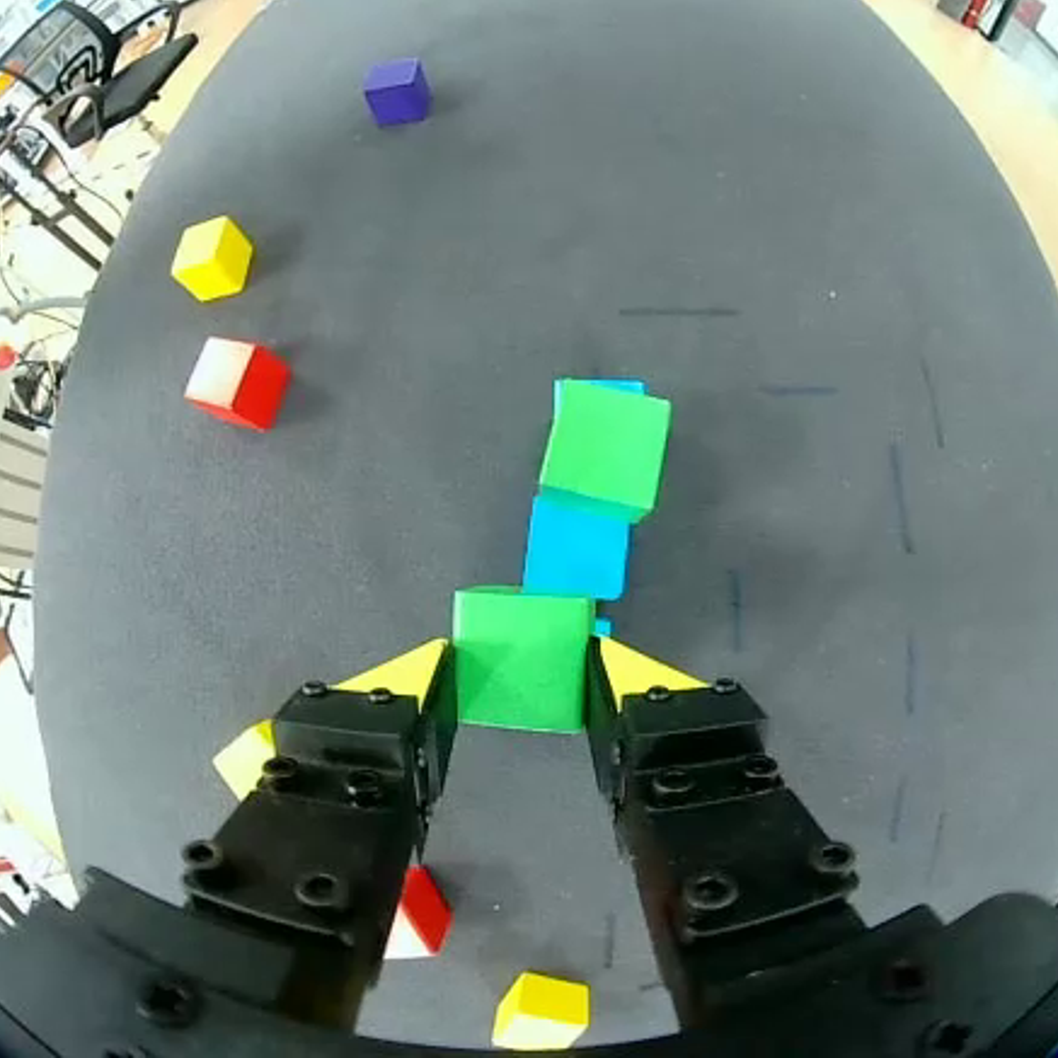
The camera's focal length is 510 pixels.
Which should a helper touch first if told to work through the objects from right to left in this photo, the blue cube at (579, 548) or the yellow cube at (214, 253)? Answer: The blue cube
To grab the blue cube at (579, 548) from the side while staying clear of the yellow cube at (214, 253), approach from its right or left side, camera's view? Answer: Right
Treating the picture as a map oriented with north at the top, which is further south: the yellow cube at (214, 253) or the blue cube at (579, 548)? Answer: The blue cube
If the photo is trimmed a little at a time from the bottom, which of the yellow cube at (214, 253) or the green cube at (601, 466) gets cut off first? Answer: The green cube
